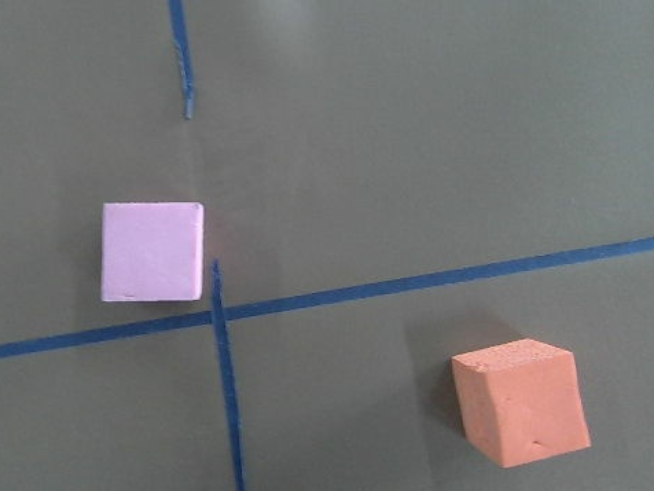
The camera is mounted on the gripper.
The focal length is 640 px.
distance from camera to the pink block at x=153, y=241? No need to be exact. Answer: 37 cm
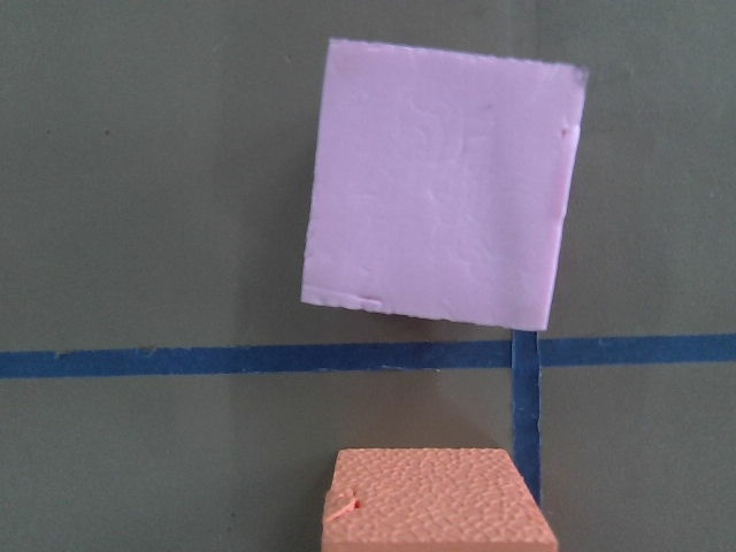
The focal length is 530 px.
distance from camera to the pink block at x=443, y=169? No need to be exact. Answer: 13 cm
